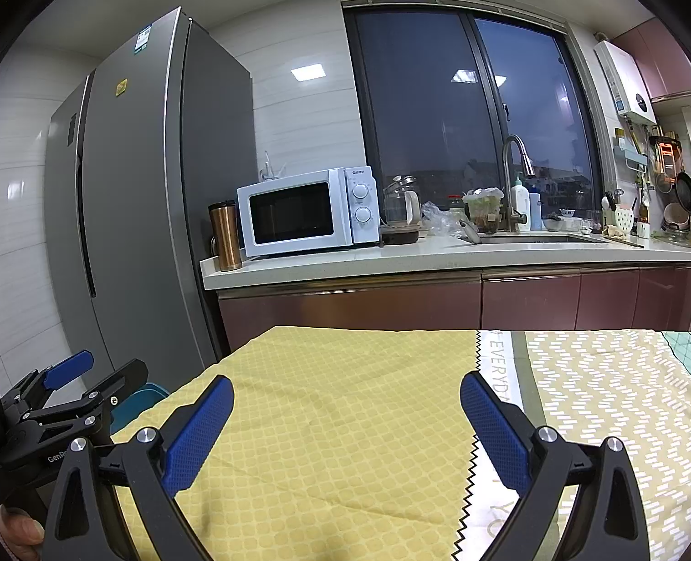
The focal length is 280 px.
From the lens, the spot at pixel (275,475) is about 18.4 cm away.
Of the spot at pixel (533,306) and the spot at pixel (219,175), the one nearer the lens is the spot at pixel (533,306).
Between the spot at pixel (536,238) and the spot at pixel (526,346), the object deeper in the scene is the spot at pixel (536,238).
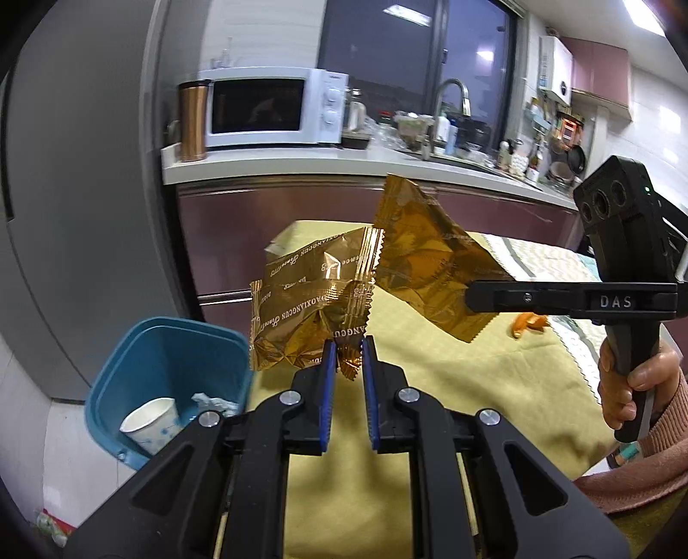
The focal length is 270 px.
From the lens, the spot at pixel (508,375) is about 21.9 cm away.
Of the spot at pixel (555,238) and the spot at pixel (420,400), the one nearer the lens is the spot at pixel (420,400).
Between the spot at pixel (331,210) and the spot at pixel (301,268), the object deeper in the scene is the spot at pixel (331,210).
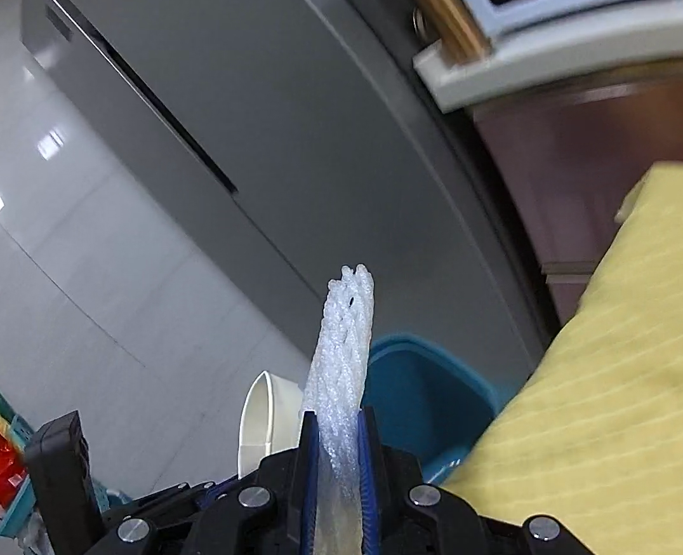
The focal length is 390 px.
From the lens, the spot at pixel (516,317) is about 66.9 cm away.
Of the spot at pixel (168,329) and the spot at pixel (359,116), the one nearer the lens is the spot at pixel (359,116).
Between the spot at pixel (57,487) and the spot at pixel (245,204), the object deeper in the scene is the spot at pixel (245,204).
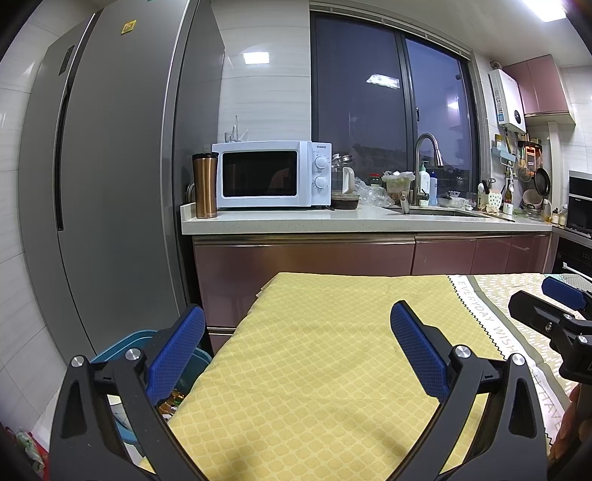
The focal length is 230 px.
From the lens, the spot at pixel (112,205) is about 50.3 cm away.
Of the spot at pixel (364,353) and the spot at pixel (141,322), the one nearer the lens is the spot at pixel (364,353).
Between the spot at pixel (218,375) and the spot at pixel (127,261), the object deeper in the scene is the spot at pixel (127,261).
